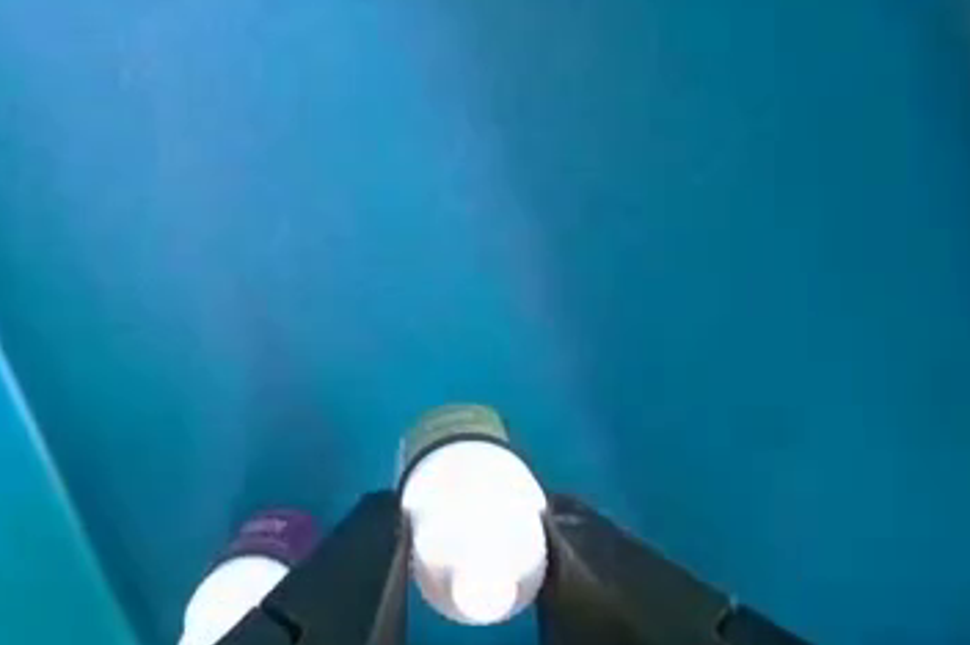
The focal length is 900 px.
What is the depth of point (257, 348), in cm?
15.0
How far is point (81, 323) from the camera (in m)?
0.15
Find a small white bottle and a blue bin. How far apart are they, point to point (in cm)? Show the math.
Small white bottle: at (472, 494), depth ≈ 9.8 cm
Blue bin: at (50, 188), depth ≈ 14.7 cm
Offset across the image ≈ 7.9 cm
Depth offset = 14.7 - 9.8 = 4.9 cm
Straight-line distance = sqrt(offset across the image^2 + depth offset^2) = sqrt(7.9^2 + 4.9^2) = 9.3 cm
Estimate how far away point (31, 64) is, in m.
0.14
